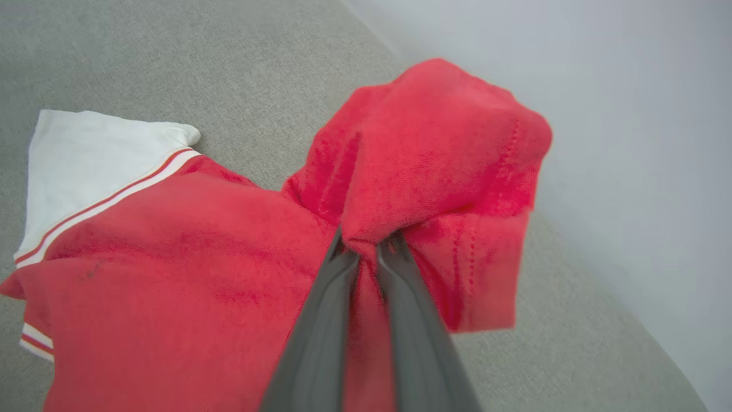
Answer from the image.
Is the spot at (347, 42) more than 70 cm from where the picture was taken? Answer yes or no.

No

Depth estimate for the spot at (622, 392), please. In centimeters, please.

25.2 cm

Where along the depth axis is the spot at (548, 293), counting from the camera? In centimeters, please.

26.9 cm

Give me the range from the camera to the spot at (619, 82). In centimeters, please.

31.2 cm

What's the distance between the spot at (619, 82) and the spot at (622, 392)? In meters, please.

0.335 m

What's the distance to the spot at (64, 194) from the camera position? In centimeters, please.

19.8 cm

